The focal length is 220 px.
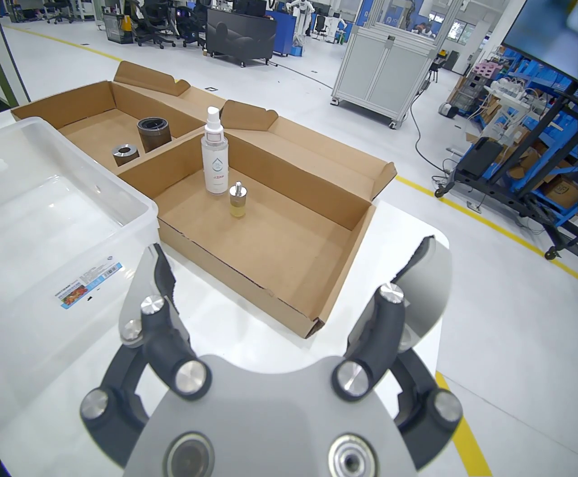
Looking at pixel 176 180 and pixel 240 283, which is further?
pixel 176 180

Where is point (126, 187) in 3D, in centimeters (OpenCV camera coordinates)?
(-17.6, -4.9, 24.4)

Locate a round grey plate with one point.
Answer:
(267,407)

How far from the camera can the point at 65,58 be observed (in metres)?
2.529

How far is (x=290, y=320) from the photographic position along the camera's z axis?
0.248m

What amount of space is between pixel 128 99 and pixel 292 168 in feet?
1.469

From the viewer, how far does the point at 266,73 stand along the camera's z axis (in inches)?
134.75

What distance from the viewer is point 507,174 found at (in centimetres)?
177.0

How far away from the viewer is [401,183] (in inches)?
73.45

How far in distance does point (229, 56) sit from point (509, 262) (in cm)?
468.3

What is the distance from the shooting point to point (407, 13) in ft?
6.949

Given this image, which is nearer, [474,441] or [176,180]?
[176,180]

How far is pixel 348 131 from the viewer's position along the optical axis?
233.4 centimetres

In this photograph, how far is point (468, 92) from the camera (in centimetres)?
378.4

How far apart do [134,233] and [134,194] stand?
0.051 metres

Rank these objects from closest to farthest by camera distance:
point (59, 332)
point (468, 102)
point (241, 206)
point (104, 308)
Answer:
point (59, 332) < point (104, 308) < point (241, 206) < point (468, 102)

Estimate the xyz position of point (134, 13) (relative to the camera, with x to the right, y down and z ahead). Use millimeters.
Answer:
(-2453, -3672, 3317)

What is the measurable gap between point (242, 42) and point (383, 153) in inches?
110.69
